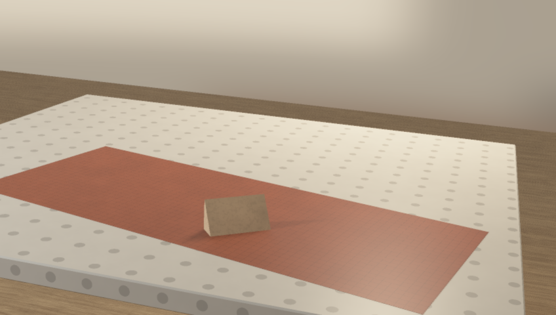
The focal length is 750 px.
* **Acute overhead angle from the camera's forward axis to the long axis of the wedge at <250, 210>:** 65°
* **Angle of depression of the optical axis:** 16°
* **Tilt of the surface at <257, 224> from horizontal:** 56°
